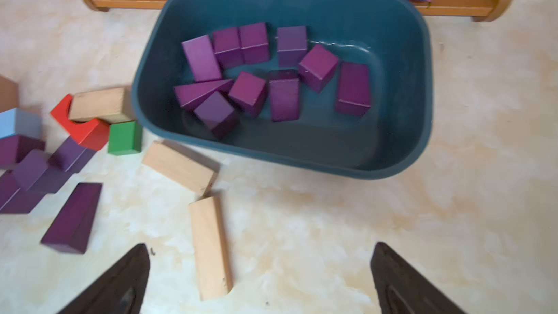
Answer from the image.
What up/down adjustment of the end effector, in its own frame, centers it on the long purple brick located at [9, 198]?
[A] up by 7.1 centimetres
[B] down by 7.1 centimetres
B
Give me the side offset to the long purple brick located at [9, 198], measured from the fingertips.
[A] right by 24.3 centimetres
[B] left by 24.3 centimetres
B
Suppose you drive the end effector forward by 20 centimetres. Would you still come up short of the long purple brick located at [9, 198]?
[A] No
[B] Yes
A
